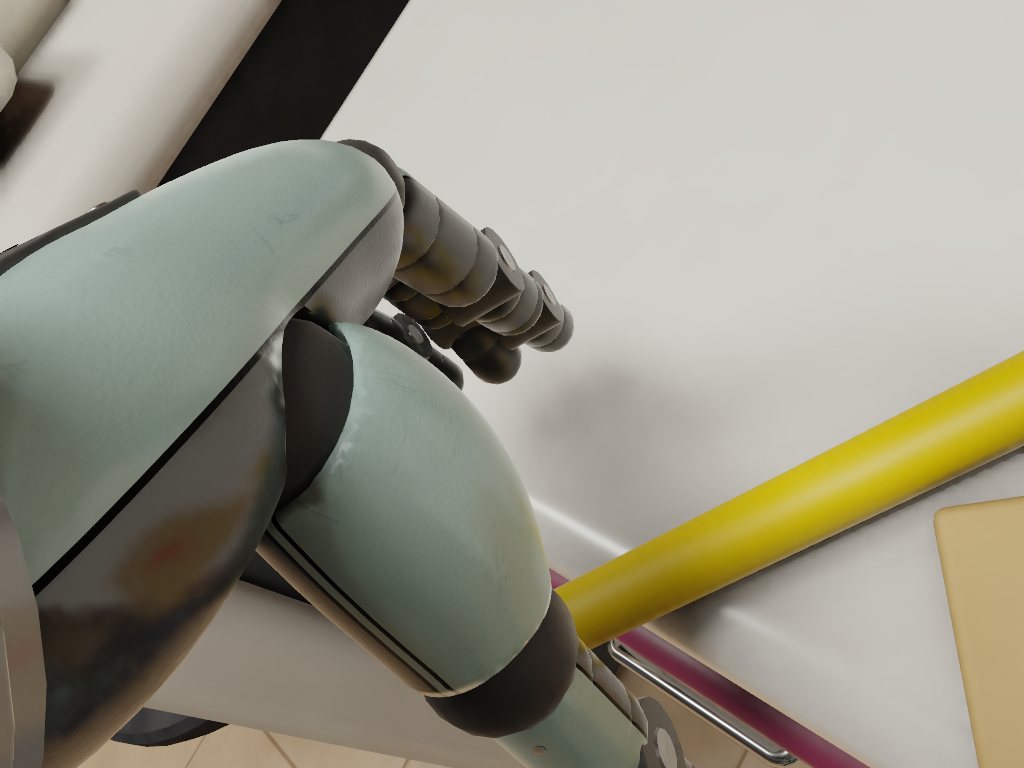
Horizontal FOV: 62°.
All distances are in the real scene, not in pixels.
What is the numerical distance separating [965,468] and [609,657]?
1001 mm

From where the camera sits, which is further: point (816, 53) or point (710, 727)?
point (710, 727)

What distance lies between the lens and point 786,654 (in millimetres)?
199

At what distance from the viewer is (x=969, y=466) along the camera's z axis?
7.23 inches

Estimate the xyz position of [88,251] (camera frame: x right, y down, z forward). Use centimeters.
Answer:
(-4.0, -1.2, 8.0)

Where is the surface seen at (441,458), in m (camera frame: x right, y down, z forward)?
(-0.008, 0.008, 0.093)

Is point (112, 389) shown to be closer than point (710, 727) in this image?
Yes

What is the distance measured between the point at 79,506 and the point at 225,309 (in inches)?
1.01

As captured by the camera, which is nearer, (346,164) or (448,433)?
(448,433)

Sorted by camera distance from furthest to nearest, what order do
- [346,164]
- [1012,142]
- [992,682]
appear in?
1. [1012,142]
2. [992,682]
3. [346,164]

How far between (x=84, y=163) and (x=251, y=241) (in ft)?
1.60

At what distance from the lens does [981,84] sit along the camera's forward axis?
23.4 cm

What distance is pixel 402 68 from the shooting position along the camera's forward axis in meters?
0.43

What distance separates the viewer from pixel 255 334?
8.2cm

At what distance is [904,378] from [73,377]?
0.639ft

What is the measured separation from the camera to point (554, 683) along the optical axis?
109mm

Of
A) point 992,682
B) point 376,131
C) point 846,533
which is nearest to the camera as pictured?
point 992,682

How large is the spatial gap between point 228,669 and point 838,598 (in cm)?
57.4

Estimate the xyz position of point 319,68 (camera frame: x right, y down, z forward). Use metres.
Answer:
(-0.144, -0.236, 0.635)

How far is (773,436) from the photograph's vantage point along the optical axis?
223 millimetres

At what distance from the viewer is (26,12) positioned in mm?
698

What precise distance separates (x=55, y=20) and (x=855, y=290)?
747 mm

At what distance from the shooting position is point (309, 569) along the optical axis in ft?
0.30
